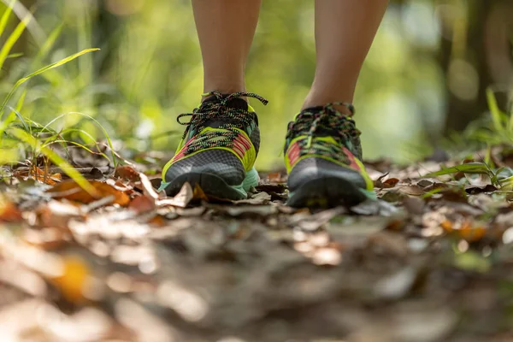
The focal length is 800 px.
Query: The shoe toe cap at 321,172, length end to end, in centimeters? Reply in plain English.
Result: close to 8.8 cm
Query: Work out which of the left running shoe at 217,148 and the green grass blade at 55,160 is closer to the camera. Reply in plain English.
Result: It's the green grass blade.
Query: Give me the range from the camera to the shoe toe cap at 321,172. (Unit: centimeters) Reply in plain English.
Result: Roughly 96.8 cm from the viewpoint.
